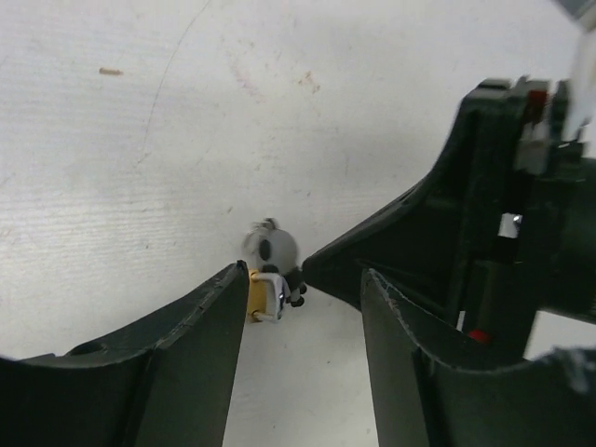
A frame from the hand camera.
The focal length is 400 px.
whats closer to the camera the spot at pixel x=20, y=123 or the spot at pixel x=123, y=341
[a] the spot at pixel x=123, y=341
[b] the spot at pixel x=20, y=123
=> a
Judging from the image, how far is the spot at pixel x=466, y=77 from the spot at pixel x=410, y=226?
[a] 25 centimetres
[b] 12 centimetres
=> a
Who's closer to the camera, the spot at pixel x=246, y=403 or the spot at pixel x=410, y=226?
[a] the spot at pixel x=410, y=226
[b] the spot at pixel x=246, y=403
=> a
what depth is the spot at pixel x=466, y=77 at
[a] 34 centimetres
[b] 21 centimetres
[c] 55 centimetres
=> a
